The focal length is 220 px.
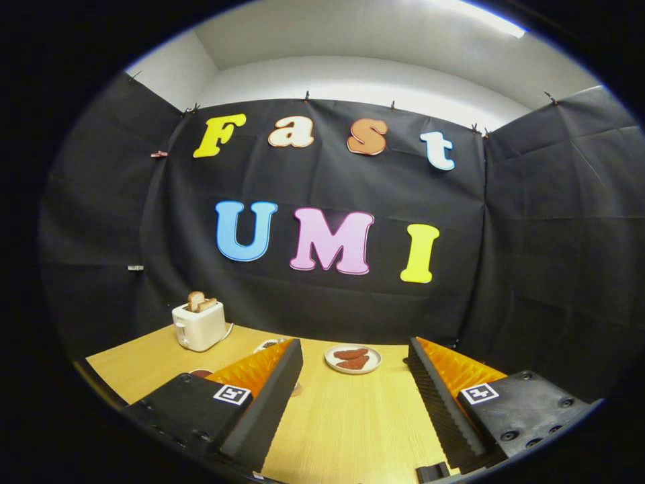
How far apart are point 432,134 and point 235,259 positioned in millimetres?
1247

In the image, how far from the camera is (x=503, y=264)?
728 millimetres

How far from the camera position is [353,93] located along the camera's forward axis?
1046mm

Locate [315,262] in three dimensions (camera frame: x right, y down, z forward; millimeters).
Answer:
(-32, 100, 940)

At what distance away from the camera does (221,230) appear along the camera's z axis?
988mm

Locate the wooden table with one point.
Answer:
[354, 417]

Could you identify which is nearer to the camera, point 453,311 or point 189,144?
point 453,311

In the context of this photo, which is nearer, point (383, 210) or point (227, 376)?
point (227, 376)

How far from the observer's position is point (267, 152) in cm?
100.4

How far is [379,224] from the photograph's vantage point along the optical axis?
0.934m

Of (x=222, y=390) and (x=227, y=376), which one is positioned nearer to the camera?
(x=222, y=390)

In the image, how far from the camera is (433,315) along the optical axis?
881 millimetres

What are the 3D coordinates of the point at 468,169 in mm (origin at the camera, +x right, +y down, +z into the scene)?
(754, -460, 924)

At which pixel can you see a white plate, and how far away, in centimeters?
[353, 359], 63.6 centimeters

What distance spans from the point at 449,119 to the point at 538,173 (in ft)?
2.338

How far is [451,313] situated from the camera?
87.4cm

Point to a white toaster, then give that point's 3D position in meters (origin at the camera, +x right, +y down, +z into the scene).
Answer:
[198, 326], at (-0.422, 0.303, 0.591)

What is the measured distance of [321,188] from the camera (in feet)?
3.168

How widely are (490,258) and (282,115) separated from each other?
137.6 centimetres

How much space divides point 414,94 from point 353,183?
91.3 centimetres
